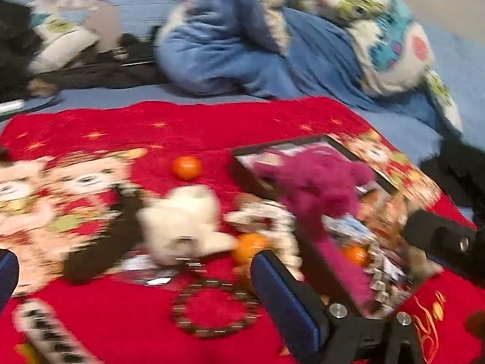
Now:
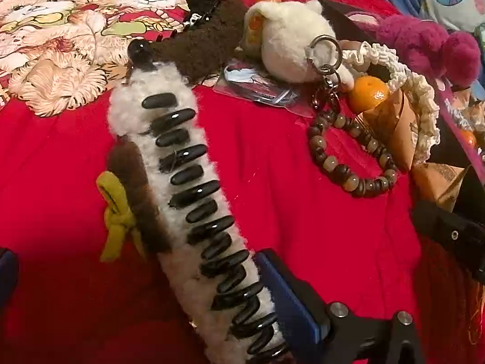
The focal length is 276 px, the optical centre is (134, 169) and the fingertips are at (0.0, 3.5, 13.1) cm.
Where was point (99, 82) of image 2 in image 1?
[45, 275]
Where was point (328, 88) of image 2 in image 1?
[191, 268]
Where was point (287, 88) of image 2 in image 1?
[168, 268]
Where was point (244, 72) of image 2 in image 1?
[139, 259]
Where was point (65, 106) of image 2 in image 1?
[25, 291]
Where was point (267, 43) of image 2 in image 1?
[146, 244]
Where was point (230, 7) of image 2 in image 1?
[136, 204]
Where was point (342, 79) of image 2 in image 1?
[213, 251]
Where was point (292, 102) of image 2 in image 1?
[168, 280]
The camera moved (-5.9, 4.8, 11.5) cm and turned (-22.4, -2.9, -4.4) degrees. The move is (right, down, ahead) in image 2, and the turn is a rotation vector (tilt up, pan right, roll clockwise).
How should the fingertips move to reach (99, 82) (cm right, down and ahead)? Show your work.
Match in image 1: (45, 275)
Lens distortion: too large to triangulate
Estimated depth ≈ 16.4 cm
Right of the camera ≈ -2.1 cm
Down from the camera ≈ -5.4 cm
From the fingertips = (right, down, depth) − fingertips = (-2.1, -5.4, 16.4) − (0.0, 3.5, 13.1) = (-2.1, -8.9, 3.3) cm
Would closing now pinch that exact spot? no
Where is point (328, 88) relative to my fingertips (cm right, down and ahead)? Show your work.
Match in image 1: (191, 268)
Lens distortion: too large to triangulate
Estimated depth ≈ 13.6 cm
Right of the camera ≈ 12.1 cm
Down from the camera ≈ -5.1 cm
From the fingertips = (right, down, depth) − fingertips = (12.1, -5.1, 13.6) − (0.0, 3.5, 13.1) = (12.1, -8.6, 0.5) cm
Would closing now pinch that exact spot? no
